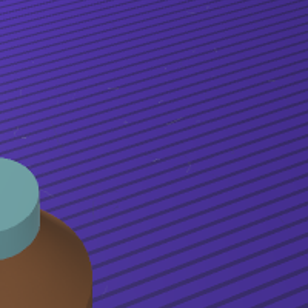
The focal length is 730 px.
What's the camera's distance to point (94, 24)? 51.1 cm.
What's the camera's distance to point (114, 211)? 39.2 cm.
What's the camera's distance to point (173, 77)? 47.4 cm.
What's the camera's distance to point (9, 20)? 50.8 cm.
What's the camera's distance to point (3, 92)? 45.2 cm.
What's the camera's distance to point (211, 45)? 50.1 cm.
